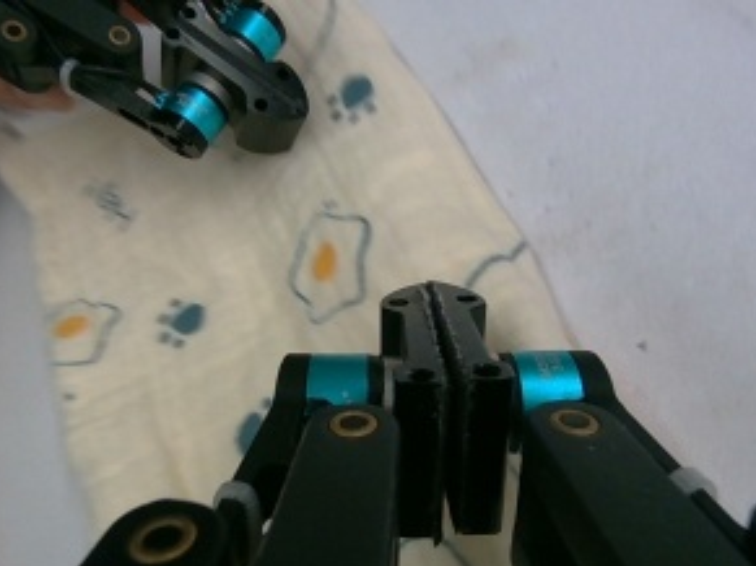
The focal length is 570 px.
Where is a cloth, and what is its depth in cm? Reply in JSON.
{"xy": [224, 260], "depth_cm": 17.8}
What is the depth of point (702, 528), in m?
0.052
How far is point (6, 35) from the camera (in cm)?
13.8
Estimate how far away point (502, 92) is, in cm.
17.1
